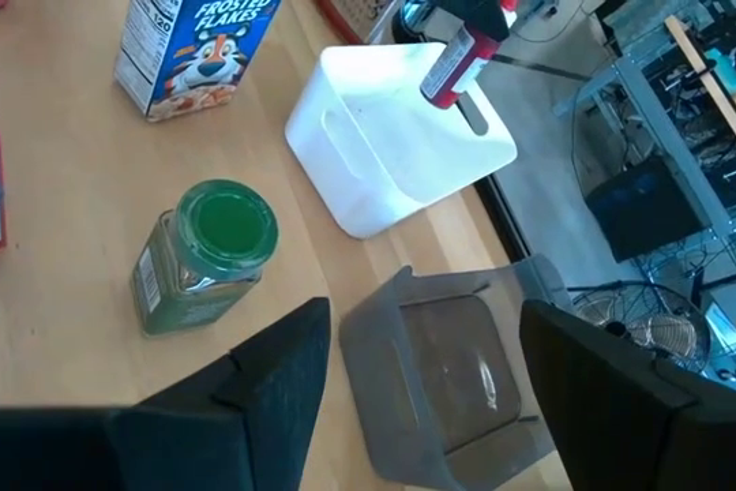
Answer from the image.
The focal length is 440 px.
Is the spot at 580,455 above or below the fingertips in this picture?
below

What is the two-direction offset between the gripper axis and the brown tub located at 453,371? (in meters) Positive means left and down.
[-0.044, 0.180]

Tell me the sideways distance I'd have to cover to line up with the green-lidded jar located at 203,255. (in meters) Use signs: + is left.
0.087

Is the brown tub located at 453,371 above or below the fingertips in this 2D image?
below

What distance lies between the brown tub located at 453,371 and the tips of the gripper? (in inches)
11.3

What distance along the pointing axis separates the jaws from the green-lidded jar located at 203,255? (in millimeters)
72

